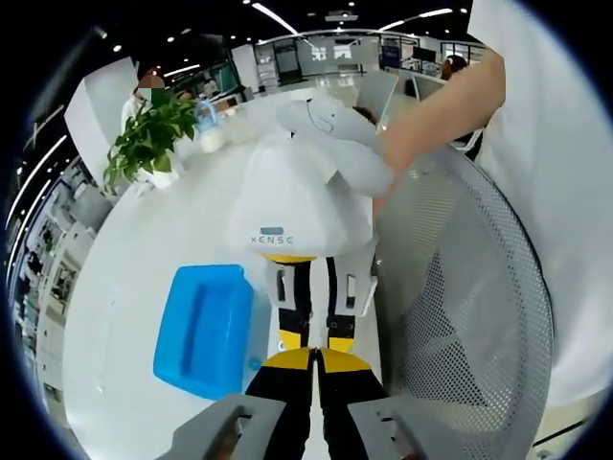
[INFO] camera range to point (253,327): 0.247 metres
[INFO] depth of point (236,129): 0.555 metres
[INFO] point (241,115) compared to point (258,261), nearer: point (258,261)
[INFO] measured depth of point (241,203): 0.077 metres
